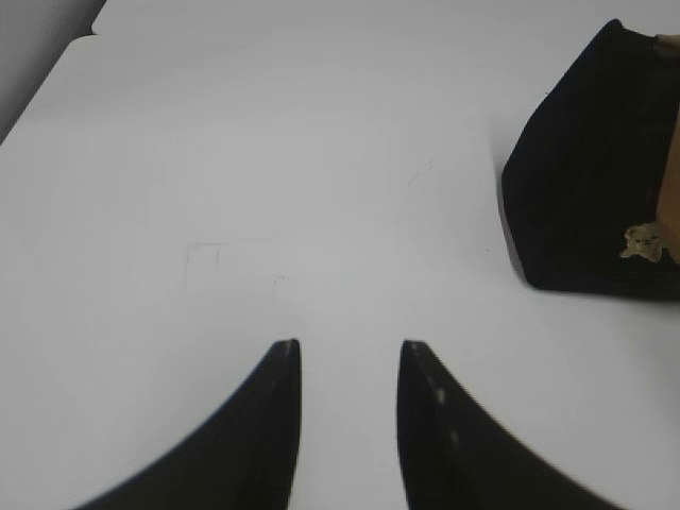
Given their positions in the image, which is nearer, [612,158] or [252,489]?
[252,489]

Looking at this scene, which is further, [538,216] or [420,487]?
[538,216]

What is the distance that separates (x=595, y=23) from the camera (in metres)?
0.60

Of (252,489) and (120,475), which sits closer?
(252,489)

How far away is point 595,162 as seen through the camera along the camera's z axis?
30.0 cm

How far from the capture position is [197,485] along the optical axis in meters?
0.07

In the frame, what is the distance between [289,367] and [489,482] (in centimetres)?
4.5

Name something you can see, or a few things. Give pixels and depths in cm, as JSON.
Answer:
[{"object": "bag", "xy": [595, 170], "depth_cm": 30.1}]

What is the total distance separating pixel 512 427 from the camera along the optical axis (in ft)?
0.90

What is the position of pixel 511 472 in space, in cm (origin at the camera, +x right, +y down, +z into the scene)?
(2.3, 3.1, 7.0)

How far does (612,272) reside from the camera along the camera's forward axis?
33.8 centimetres

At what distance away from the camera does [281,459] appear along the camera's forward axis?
9.2 centimetres

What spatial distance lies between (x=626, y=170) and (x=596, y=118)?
0.03 meters

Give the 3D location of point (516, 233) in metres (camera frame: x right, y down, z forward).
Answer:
(0.124, -0.005, 0.373)

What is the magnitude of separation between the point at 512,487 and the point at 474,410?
2.2 cm

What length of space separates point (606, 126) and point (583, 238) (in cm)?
7.2

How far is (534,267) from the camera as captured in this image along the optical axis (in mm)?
352

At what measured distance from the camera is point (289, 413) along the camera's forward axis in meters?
0.10
